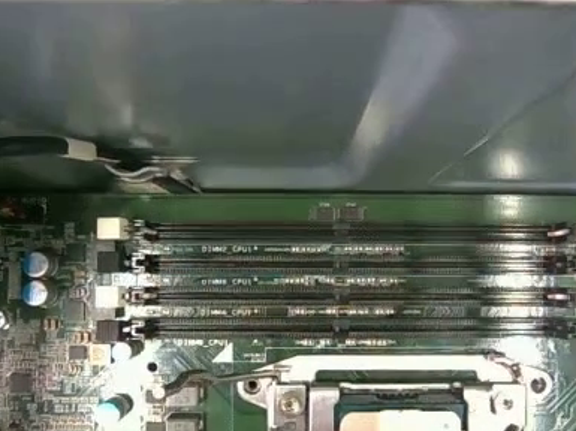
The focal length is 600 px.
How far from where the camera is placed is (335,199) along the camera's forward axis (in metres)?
0.20

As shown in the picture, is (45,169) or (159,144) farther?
(45,169)

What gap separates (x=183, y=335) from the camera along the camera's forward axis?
0.19 metres

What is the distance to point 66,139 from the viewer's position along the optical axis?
0.15 m

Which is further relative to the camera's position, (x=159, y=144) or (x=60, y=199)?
(x=60, y=199)

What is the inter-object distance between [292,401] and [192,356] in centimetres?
3.6

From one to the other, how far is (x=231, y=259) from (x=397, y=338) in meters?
0.06

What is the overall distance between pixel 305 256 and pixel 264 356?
3.6 centimetres

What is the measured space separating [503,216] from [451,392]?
61 mm

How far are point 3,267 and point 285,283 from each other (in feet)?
0.30

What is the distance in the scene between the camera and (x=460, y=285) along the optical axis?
19.3 centimetres

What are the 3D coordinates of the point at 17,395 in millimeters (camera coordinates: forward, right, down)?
(191, -89, 59)

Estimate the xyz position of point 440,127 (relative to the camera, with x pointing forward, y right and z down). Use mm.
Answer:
(127, 32, -18)

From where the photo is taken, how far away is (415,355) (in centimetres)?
19.0

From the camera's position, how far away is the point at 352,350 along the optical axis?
0.19m

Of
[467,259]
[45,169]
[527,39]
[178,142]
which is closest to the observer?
[527,39]

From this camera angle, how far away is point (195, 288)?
19.3cm

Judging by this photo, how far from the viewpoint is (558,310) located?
18.8 centimetres

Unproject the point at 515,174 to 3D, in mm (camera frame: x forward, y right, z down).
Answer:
(172, 66, -12)

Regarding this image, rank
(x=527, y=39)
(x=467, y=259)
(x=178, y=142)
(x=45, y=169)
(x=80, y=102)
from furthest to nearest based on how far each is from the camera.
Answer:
(x=467, y=259) → (x=45, y=169) → (x=178, y=142) → (x=80, y=102) → (x=527, y=39)

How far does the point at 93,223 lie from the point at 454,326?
4.86 inches

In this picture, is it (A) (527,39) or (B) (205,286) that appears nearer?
(A) (527,39)

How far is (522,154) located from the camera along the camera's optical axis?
5.80 inches
